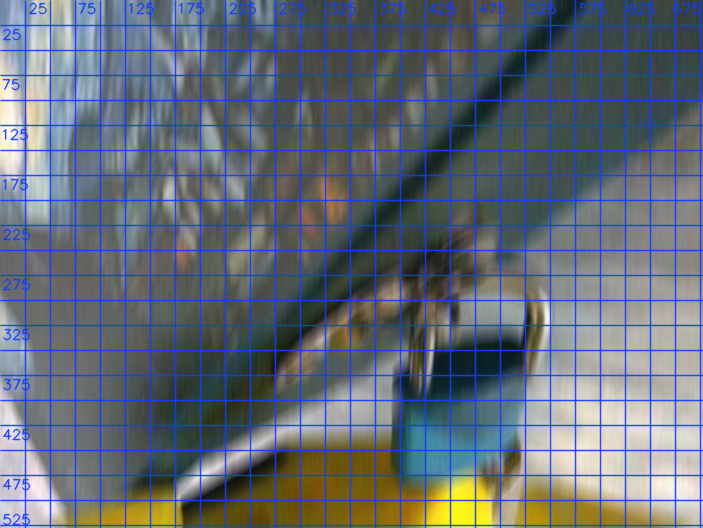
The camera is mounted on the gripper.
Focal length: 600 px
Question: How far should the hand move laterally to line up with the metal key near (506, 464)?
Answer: right by 3.2 centimetres

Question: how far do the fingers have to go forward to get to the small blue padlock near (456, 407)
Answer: 1.0 centimetres

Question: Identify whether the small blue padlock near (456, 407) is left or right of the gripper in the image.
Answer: right

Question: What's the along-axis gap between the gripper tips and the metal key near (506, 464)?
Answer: 2.5 centimetres

